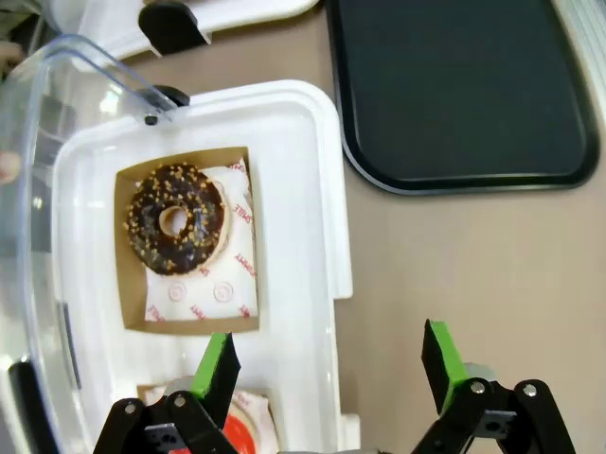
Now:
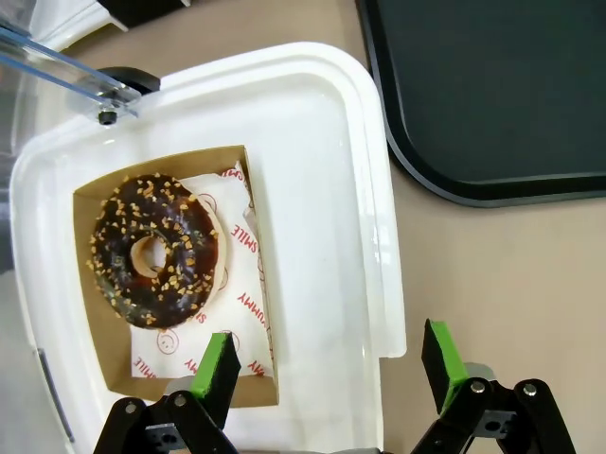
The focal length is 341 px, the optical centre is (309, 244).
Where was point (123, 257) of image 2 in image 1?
[154, 220]
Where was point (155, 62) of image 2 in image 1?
[183, 84]
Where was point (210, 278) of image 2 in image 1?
[217, 236]
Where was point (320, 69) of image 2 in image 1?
[301, 99]
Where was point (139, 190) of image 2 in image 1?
[172, 172]
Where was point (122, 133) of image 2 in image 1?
[155, 134]
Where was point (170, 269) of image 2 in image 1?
[190, 227]
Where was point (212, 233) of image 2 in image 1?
[221, 204]
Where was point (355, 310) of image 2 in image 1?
[318, 267]
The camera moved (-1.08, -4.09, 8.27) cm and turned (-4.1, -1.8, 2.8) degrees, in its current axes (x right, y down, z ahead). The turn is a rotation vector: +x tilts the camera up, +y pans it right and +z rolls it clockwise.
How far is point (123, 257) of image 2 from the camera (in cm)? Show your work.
In image 1: (154, 220)
Lens distortion: too large to triangulate
Depth by eye ~ 18.3 cm
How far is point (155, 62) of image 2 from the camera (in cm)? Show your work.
In image 1: (183, 84)
Lens distortion: too large to triangulate
Depth by eye ~ 21.5 cm
